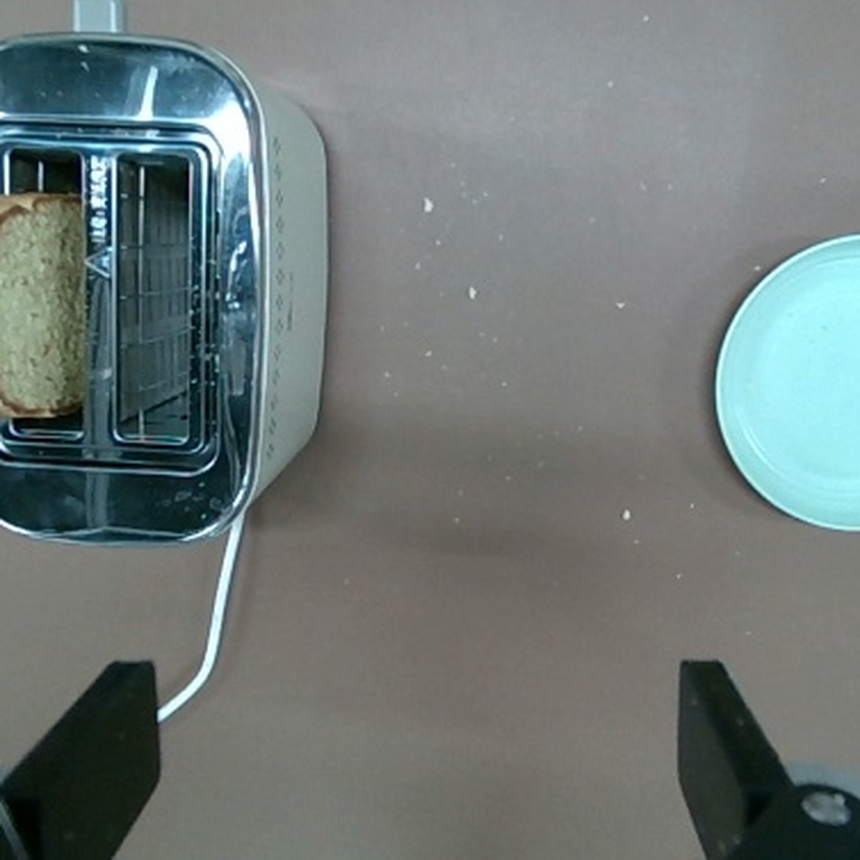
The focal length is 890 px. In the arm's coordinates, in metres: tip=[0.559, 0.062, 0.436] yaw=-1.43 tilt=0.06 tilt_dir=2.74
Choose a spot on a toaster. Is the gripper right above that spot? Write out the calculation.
Toaster: at (192, 165)
Where the gripper would land: (483, 343)
Offset right in the picture ≈ -0.129 m
Offset up in the picture ≈ 0.112 m
Picture right, in the arm's axes = (cos(yaw), sin(yaw)) = (cos(-1.43), sin(-1.43)) = (0.140, -0.990)
Picture up, in the arm's axes = (-sin(yaw), cos(yaw)) = (0.990, 0.140)
Move = offset right * picture right + offset up * picture up = -0.129 * (0.140, -0.990) + 0.112 * (0.990, 0.140) = (0.093, 0.143) m
Target = tip + move = (0.559, 0.062) + (0.093, 0.143) = (0.652, 0.205) m
Length of the move = sqrt(0.093^2 + 0.143^2) = 0.171 m
Lined up (within 0.02 m)? 0.171 >= 0.02, so no
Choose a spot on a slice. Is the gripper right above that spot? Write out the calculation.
Slice: at (17, 245)
Where the gripper would land: (483, 343)
Offset right in the picture ≈ -0.203 m
Offset up in the picture ≈ 0.077 m
Picture right, in the arm's axes = (cos(yaw), sin(yaw)) = (cos(-1.43), sin(-1.43)) = (0.140, -0.990)
Picture up, in the arm's axes = (-sin(yaw), cos(yaw)) = (0.990, 0.140)
Move = offset right * picture right + offset up * picture up = -0.203 * (0.140, -0.990) + 0.077 * (0.990, 0.140) = (0.048, 0.212) m
Target = tip + move = (0.559, 0.062) + (0.048, 0.212) = (0.607, 0.274) m
Length of the move = sqrt(0.048^2 + 0.212^2) = 0.217 m
Lined up (within 0.02 m)? 0.217 >= 0.02, so no
